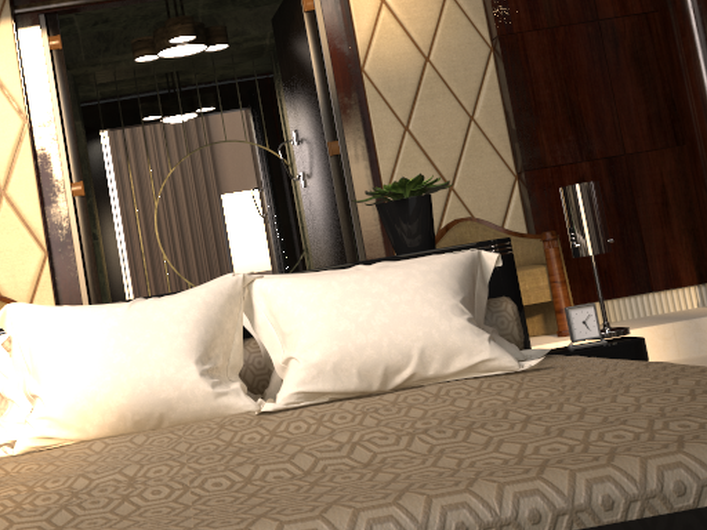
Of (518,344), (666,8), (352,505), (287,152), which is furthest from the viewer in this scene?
(287,152)

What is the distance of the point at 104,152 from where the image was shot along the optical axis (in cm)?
715

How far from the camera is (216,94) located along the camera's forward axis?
726cm

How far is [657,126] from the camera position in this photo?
5.53 m

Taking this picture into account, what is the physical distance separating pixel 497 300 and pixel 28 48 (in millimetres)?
3136

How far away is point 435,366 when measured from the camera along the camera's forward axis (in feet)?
7.82

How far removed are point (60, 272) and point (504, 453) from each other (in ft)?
13.8

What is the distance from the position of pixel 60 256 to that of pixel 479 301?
10.4ft

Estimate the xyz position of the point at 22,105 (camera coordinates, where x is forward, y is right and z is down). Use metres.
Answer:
(5.21, -1.44, -0.69)

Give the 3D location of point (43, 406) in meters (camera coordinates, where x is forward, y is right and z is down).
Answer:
(2.30, -0.59, 0.27)

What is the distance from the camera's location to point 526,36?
5.46 m

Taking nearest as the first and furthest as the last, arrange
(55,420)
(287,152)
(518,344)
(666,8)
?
(55,420) → (518,344) → (666,8) → (287,152)

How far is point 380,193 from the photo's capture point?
323 centimetres

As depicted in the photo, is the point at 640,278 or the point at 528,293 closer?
the point at 528,293

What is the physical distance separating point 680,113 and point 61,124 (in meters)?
2.69

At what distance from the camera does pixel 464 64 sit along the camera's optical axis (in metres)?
5.51

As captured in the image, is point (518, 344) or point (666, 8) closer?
point (518, 344)

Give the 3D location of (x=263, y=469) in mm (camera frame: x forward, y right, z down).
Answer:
(1503, -111, 249)

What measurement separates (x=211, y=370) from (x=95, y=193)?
496 centimetres

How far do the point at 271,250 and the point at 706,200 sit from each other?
280 centimetres

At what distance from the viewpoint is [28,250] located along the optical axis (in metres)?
5.18

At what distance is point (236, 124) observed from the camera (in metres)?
7.27

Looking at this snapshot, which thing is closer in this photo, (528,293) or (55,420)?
(55,420)
